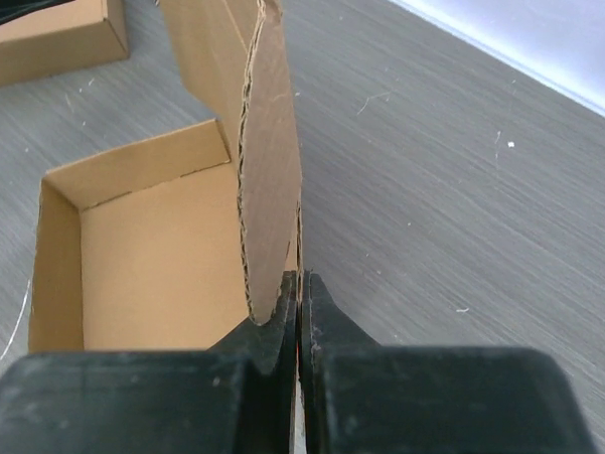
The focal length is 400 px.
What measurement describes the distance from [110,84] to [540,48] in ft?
1.795

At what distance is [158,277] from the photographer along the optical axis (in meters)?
0.384

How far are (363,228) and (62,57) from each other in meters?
0.436

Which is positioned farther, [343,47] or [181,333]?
[343,47]

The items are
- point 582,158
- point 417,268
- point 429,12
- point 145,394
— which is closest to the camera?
point 145,394

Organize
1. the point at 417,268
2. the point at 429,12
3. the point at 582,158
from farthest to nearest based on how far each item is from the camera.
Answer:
1. the point at 429,12
2. the point at 582,158
3. the point at 417,268

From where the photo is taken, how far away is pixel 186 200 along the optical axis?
427 mm

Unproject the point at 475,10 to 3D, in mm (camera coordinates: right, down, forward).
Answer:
(226, -282, 512)

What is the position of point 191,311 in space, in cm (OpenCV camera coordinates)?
(-10.3, 7.9, 36.8)

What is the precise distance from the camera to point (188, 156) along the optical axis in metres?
0.424

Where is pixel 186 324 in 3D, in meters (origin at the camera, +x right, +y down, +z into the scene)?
(-0.106, 0.090, 0.363)

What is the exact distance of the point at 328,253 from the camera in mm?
411

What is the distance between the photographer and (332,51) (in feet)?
1.705

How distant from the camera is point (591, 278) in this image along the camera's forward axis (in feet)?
1.281

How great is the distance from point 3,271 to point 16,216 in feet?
0.208

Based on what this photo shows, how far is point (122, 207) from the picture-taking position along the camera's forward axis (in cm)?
42.6

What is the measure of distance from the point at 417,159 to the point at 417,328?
19.0 cm

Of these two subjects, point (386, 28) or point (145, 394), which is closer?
point (145, 394)

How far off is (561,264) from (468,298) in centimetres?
10.5

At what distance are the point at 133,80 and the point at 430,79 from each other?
0.381 meters

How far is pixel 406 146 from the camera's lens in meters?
0.458

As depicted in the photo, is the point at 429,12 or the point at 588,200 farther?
the point at 429,12

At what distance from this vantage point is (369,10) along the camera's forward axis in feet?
1.797
